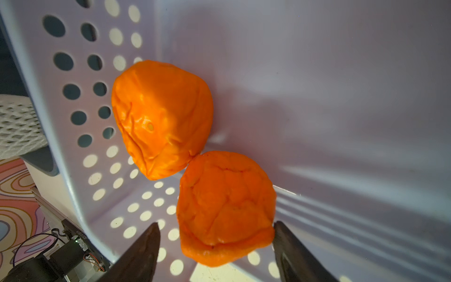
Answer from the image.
[request] Fingertips to the lavender basket at pixel column 342, row 97, what's the distance? Answer in a sentence.
[reply] The gap between the jaw tips and the lavender basket at pixel column 342, row 97 is about 10.2 cm.
[request] Are the gripper fingertips closer than 3 cm to the bare orange at pixel column 224, row 207? True or false?
[reply] True.
